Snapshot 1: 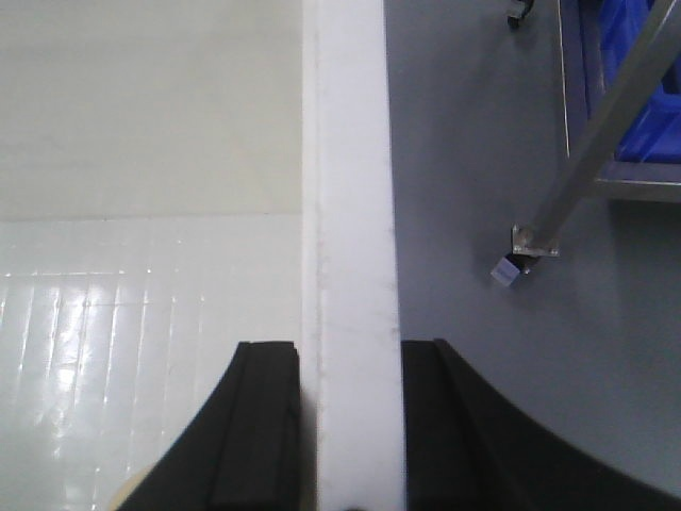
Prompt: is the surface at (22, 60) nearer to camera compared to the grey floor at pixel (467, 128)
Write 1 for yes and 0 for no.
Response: 1

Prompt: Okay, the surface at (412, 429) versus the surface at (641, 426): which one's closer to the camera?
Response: Closer: the surface at (412, 429)

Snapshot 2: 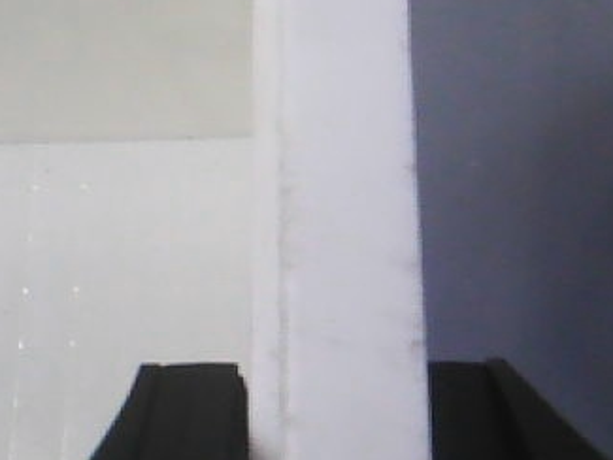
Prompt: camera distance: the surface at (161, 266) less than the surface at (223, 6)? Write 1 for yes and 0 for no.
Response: 0

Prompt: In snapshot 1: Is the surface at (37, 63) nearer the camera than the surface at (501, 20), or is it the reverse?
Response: The surface at (37, 63).

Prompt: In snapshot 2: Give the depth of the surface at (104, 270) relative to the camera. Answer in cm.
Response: About 31.7 cm from the camera.

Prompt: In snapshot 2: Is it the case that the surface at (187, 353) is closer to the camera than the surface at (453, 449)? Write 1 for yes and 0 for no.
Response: 0

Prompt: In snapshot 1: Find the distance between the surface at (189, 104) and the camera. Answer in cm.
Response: Roughly 21.9 cm.

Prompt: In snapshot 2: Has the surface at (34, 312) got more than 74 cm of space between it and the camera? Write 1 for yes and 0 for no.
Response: 0

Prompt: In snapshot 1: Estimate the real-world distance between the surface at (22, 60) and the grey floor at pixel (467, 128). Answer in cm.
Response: That's roughly 130.1 cm.

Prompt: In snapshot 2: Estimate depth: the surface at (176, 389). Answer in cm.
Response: Its depth is about 10.3 cm.

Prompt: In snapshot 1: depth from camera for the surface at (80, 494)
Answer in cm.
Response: 30.3 cm, roughly.

